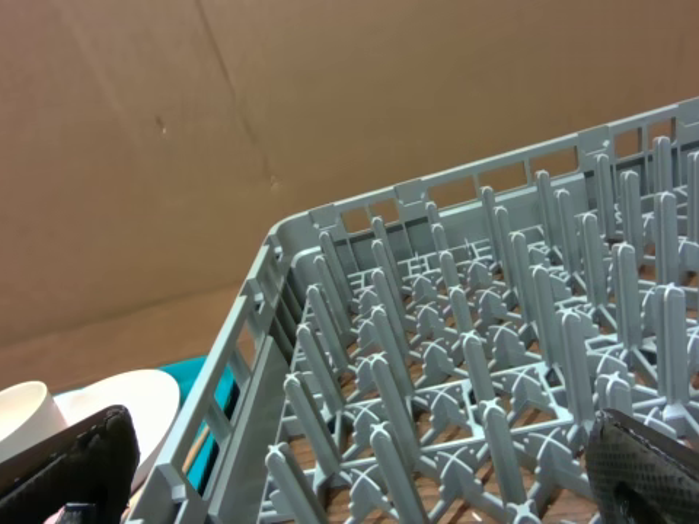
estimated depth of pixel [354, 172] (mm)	587
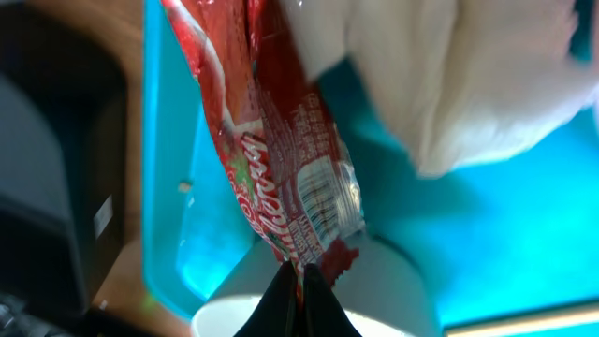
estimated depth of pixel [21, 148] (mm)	170
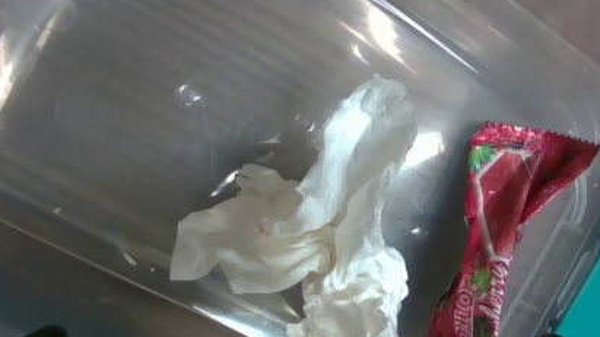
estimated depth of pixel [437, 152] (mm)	228
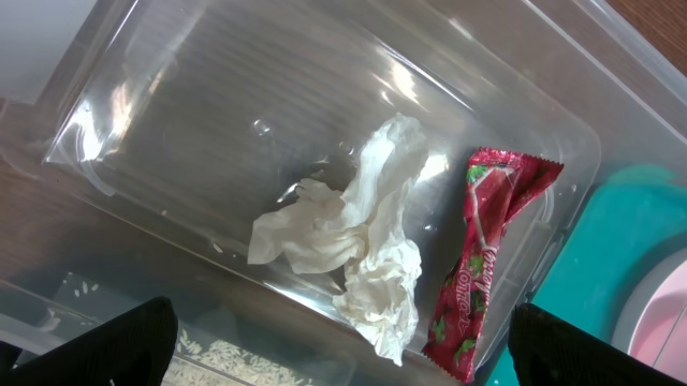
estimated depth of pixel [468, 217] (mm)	212
